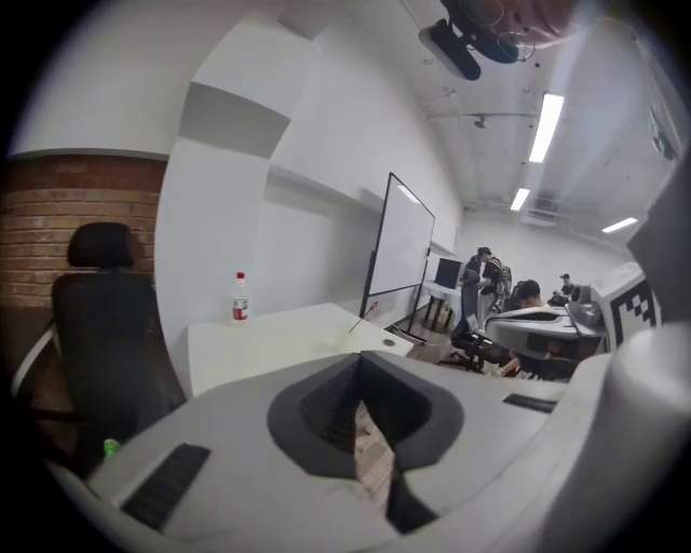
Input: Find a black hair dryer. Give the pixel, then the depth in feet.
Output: I don't see any black hair dryer in this image.
Input: Estimate the distance between the camera and the small bottle located at 241,297. Answer in a sentence.
Output: The small bottle located at 241,297 is at a depth of 1.9 ft.
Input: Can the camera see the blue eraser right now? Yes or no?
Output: no
Input: Find the depth of the spot at pixel 367,202. Answer in a sentence.
Output: The spot at pixel 367,202 sits 3.7 ft from the camera.
Input: Depth reading at the spot at pixel 404,315? Answer in a sentence.
Output: The depth at the spot at pixel 404,315 is 8.0 ft.
